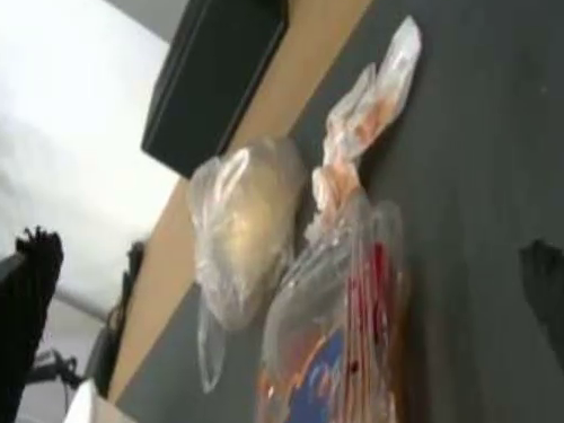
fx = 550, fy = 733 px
- Give the 3D distance separating pixel (284, 269) and pixel (23, 169). In mm, please.
- 704 mm
- Range to pixel (23, 169) in mm?
- 923 mm
- Checking: how far is pixel (353, 379) from pixel (107, 346) in mm?
- 789 mm
- What's the depth to pixel (94, 303) in mm?
- 1123 mm
- Give me the direct distance from pixel (440, 414) to pixel (37, 195). In mm, please.
- 890 mm
- distance camera pixel (440, 414)
In mm, please.
- 227 mm
